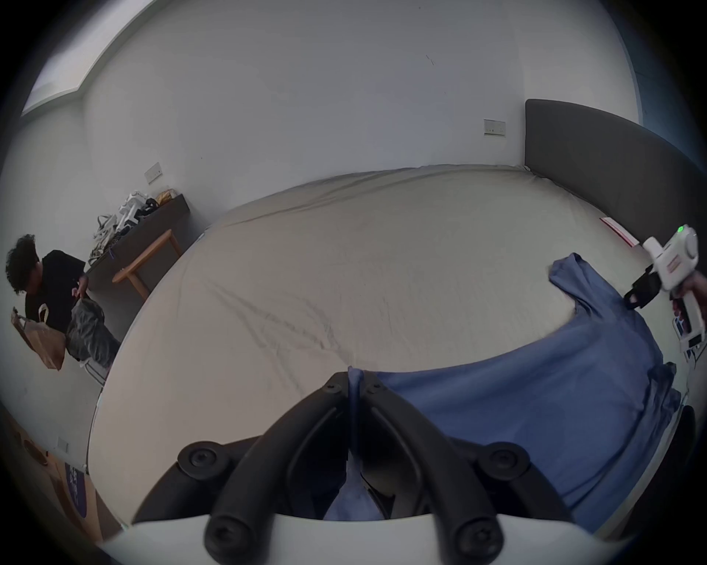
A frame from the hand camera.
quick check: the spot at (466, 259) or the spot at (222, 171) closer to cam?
The spot at (466, 259).
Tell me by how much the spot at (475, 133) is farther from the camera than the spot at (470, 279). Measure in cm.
52.6 cm.
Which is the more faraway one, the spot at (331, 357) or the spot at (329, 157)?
The spot at (329, 157).
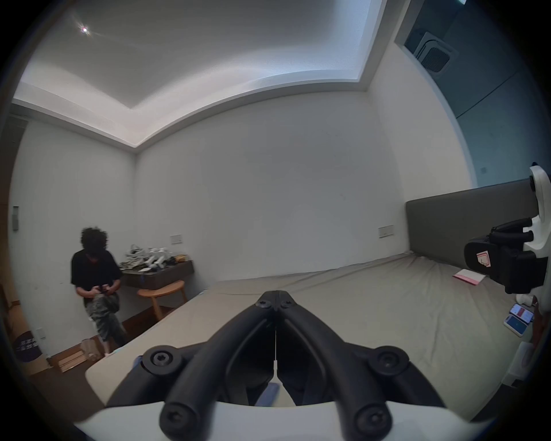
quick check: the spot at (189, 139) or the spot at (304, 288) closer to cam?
The spot at (304, 288).
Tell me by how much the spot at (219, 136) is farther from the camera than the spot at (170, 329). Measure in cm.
89.3 cm.
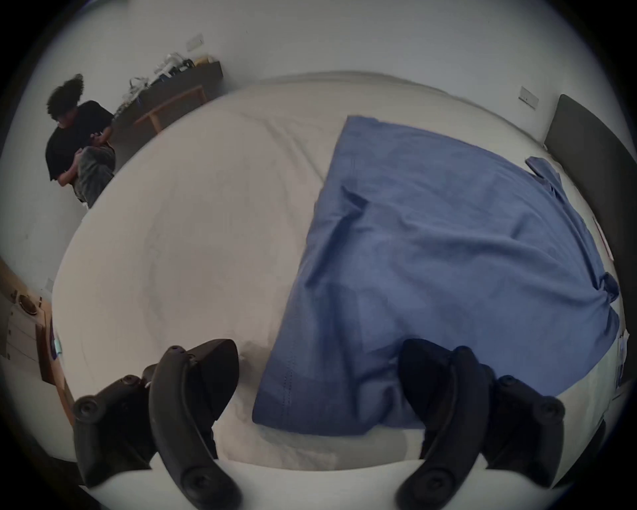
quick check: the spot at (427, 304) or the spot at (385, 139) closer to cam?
The spot at (427, 304).
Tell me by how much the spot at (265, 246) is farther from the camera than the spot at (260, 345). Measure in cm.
3.6 cm.
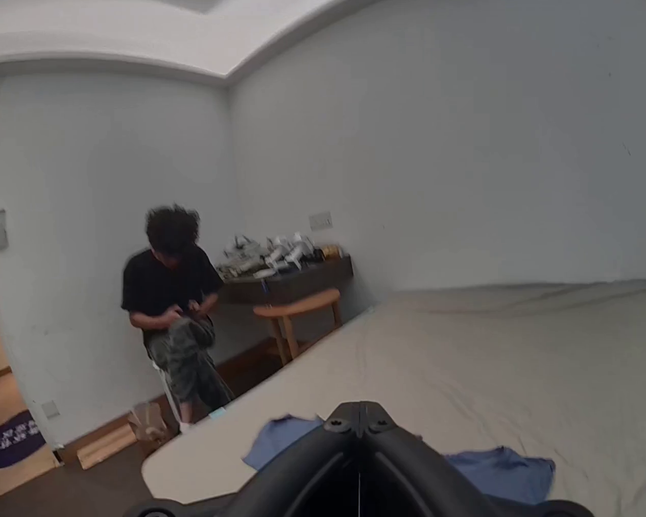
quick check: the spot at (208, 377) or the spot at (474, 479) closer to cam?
The spot at (474, 479).
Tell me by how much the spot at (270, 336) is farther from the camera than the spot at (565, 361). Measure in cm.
182.9 cm.
